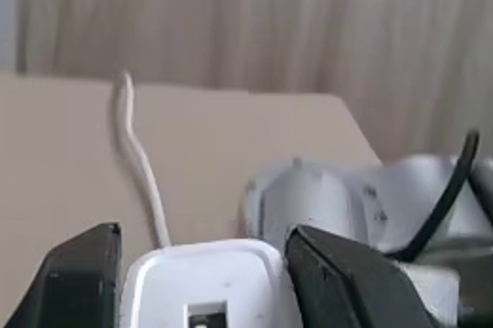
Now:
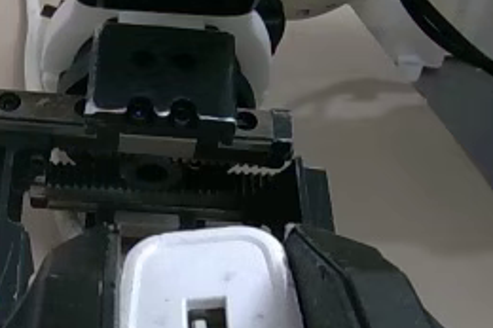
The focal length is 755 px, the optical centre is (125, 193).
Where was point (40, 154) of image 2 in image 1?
out of view
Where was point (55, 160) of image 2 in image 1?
out of view
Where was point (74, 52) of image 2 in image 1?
out of view
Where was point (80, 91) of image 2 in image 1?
out of view
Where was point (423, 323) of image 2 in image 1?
on the gripper
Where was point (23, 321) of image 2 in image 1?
on the gripper
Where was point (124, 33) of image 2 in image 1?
out of view
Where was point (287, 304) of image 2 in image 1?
on the gripper
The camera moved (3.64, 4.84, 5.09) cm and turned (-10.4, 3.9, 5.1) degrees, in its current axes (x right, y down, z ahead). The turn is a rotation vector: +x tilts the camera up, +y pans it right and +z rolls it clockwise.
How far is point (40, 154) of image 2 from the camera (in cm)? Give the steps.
Match in image 1: out of view, so can't triangulate
Depth ≈ 19.9 cm
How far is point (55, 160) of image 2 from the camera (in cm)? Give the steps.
Match in image 1: out of view, so can't triangulate
Depth ≈ 20.9 cm
